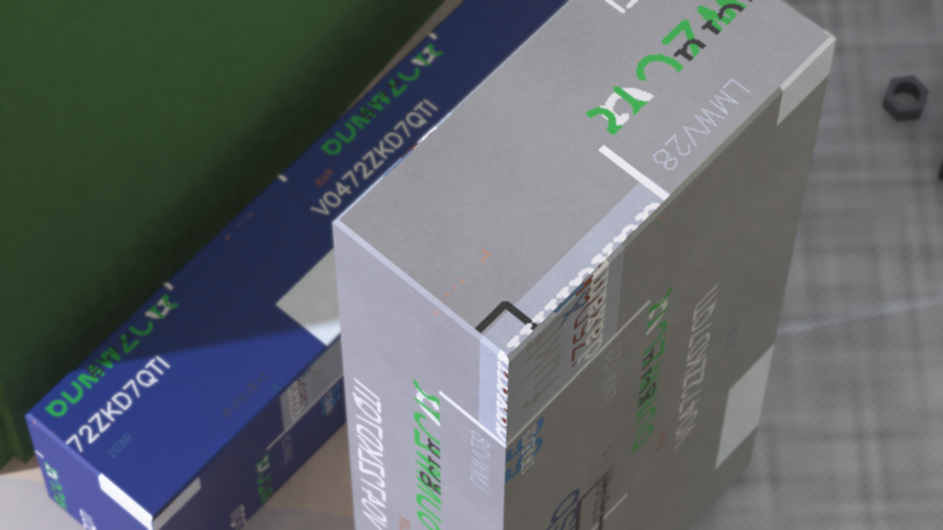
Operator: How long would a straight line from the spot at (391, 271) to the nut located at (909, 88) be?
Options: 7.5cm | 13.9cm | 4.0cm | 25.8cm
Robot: 25.8cm
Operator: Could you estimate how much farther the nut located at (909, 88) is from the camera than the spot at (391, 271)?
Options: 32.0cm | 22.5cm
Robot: 22.5cm
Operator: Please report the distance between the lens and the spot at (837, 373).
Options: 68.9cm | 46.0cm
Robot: 68.9cm
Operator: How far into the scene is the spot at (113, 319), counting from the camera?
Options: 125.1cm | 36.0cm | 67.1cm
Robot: 67.1cm
